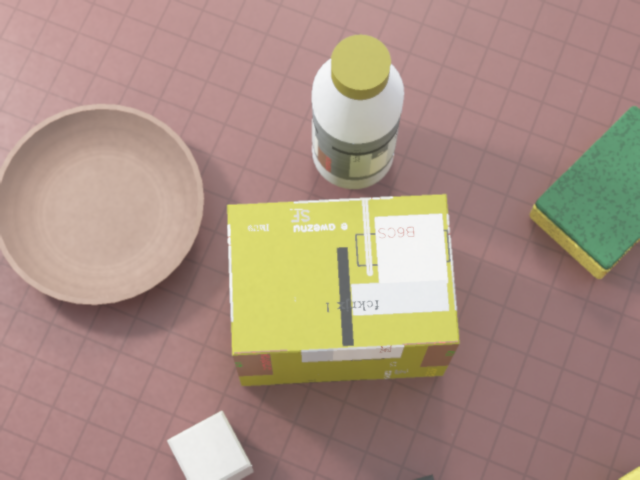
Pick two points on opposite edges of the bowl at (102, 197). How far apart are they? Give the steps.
True size ≈ 11.8 cm
Endpoints: (102, 104), (102, 303)
Size in pixels = 303 - 104 = 199 px
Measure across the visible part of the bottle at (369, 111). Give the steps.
True size ≈ 4.7 cm
Endpoints: (312, 111), (401, 111)
Size in pixels = 401 - 312 = 89 px
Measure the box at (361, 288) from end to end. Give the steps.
True size ≈ 11.1 cm
Endpoints: (231, 295), (453, 284)
Size in pixels = sqrt((453 - 231)^2 + (295 - 284)^2) = 222 px
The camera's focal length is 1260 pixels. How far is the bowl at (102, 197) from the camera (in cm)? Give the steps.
Distance = focal length * true size / size in pixels = 1260 * 11.8 / 199 = 74.7 cm
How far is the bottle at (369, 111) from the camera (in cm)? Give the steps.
Distance = focal length * true size / size in pixels = 1260 * 4.7 / 89 = 66.5 cm
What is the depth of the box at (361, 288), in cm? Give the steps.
Distance = focal length * true size / size in pixels = 1260 * 11.1 / 222 = 63.0 cm
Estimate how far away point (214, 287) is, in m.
0.715
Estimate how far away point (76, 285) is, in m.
0.703
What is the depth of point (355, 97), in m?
0.629
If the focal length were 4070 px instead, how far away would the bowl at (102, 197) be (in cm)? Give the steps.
Distance = focal length * true size / size in pixels = 4070 * 11.8 / 199 = 241.3 cm
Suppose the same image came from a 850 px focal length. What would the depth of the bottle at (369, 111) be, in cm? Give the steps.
Distance = focal length * true size / size in pixels = 850 * 4.7 / 89 = 44.9 cm
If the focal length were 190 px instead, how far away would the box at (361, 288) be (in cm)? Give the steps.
Distance = focal length * true size / size in pixels = 190 * 11.1 / 222 = 9.5 cm
